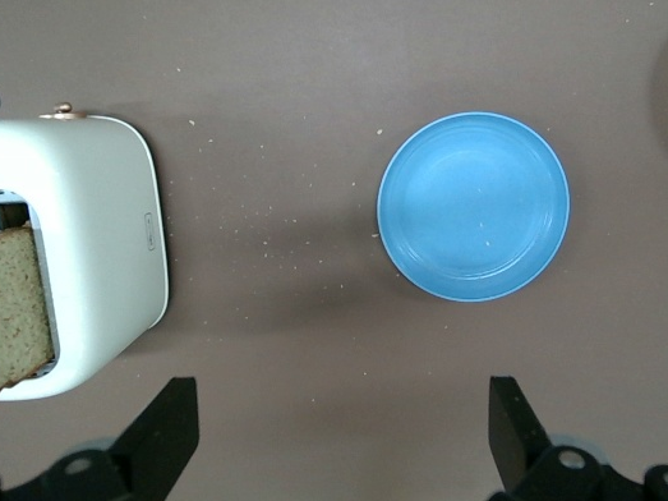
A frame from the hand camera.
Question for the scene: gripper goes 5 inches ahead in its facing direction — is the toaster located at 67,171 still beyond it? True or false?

true

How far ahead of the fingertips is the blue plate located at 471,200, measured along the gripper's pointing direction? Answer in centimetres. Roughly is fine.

approximately 37 centimetres

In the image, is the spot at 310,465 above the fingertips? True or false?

false

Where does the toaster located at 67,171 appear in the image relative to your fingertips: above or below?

above

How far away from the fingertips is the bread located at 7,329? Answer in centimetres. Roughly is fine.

approximately 32 centimetres

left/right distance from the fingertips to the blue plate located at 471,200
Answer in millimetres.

right by 112 millimetres

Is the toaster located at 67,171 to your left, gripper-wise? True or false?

true

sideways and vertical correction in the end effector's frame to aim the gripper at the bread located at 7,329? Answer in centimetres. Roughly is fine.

left by 25 centimetres, down by 5 centimetres

